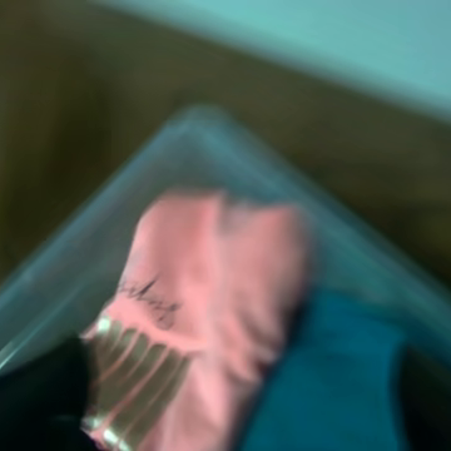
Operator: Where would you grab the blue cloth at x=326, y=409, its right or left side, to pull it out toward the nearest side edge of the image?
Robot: right
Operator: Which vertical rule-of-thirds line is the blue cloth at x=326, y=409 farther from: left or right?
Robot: left
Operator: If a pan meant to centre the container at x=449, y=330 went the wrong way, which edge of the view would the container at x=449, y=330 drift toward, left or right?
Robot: right
